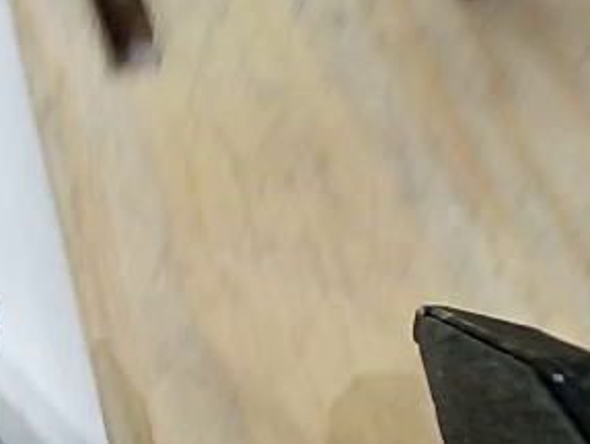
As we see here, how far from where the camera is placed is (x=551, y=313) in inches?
5.30

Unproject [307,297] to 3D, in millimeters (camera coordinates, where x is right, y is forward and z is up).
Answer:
(2, 129, -16)

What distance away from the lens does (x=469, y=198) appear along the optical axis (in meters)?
0.144

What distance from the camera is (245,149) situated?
0.142 metres

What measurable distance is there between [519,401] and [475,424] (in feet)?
0.039

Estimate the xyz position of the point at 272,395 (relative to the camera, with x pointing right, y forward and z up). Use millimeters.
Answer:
(-4, 119, -34)

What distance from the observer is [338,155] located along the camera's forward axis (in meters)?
0.144

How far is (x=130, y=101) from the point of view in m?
0.144

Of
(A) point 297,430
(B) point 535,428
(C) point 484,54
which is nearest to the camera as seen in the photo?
(B) point 535,428

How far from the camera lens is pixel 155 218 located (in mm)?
132

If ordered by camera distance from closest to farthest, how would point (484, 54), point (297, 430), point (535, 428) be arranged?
1. point (535, 428)
2. point (297, 430)
3. point (484, 54)

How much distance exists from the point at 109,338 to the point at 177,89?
60mm

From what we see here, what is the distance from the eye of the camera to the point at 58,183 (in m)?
0.134

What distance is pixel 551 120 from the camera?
155mm

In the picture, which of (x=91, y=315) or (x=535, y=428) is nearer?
(x=535, y=428)

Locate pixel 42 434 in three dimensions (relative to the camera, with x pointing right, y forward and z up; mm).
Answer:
(-54, 123, -45)

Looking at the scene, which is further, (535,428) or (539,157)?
(539,157)

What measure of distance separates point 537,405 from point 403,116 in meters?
0.094

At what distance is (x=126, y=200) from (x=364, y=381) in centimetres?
6.3

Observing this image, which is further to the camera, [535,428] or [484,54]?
[484,54]

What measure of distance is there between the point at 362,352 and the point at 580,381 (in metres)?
0.060

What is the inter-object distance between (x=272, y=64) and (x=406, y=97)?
0.032 metres

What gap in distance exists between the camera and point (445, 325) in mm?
91
